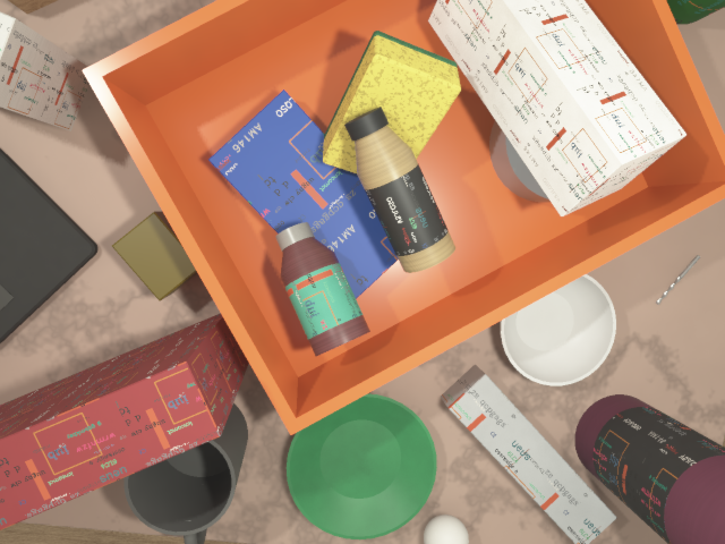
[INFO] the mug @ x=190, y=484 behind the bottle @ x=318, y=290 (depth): 8 cm
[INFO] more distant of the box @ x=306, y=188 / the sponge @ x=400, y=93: the box
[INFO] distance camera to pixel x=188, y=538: 49 cm
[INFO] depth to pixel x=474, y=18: 47 cm
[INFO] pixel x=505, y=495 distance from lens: 61 cm
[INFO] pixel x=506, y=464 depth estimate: 57 cm
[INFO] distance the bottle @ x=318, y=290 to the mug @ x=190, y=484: 23 cm
